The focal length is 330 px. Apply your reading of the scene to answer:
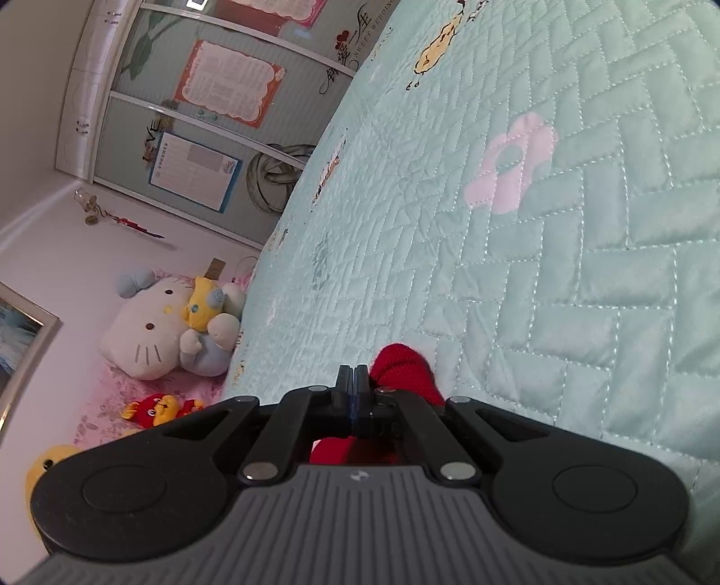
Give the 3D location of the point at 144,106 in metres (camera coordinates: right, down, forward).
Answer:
(-1.482, -1.294, 1.638)

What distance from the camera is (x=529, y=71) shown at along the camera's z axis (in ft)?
0.445

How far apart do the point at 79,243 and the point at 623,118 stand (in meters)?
2.378

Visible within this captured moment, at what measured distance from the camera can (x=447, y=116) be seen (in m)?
0.216

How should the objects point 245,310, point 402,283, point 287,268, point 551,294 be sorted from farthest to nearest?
point 245,310 → point 287,268 → point 402,283 → point 551,294

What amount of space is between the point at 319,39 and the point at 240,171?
1012mm

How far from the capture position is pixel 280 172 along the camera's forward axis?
2.065 metres

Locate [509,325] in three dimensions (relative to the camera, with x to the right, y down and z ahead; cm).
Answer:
(5.5, 1.0, 11.6)

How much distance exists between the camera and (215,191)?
210.7 centimetres

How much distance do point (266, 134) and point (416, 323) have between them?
2.118 metres

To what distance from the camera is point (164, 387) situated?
112.1 centimetres

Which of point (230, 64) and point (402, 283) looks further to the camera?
point (230, 64)

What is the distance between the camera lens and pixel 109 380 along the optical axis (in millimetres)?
1037

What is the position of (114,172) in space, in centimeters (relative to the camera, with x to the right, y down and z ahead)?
(-187.5, -94.6, 188.5)

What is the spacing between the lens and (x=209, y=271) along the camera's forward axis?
79.18 inches

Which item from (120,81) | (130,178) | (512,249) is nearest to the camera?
(512,249)

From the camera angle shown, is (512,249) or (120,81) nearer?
(512,249)

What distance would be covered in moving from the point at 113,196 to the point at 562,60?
275.8cm

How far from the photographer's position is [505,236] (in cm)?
12.9

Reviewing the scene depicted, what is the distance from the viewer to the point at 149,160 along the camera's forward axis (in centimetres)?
188.9

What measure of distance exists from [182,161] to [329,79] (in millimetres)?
1138

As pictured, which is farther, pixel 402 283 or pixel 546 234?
pixel 402 283

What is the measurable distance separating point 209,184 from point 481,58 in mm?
2287
